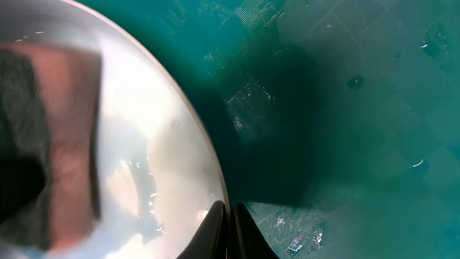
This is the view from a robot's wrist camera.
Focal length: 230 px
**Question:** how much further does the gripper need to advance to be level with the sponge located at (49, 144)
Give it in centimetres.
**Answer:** Something like 1.7 cm.

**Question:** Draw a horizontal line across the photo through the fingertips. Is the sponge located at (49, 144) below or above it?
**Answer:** In the photo, the sponge located at (49, 144) is above the fingertips.

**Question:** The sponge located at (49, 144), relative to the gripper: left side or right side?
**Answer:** Confirmed: left.

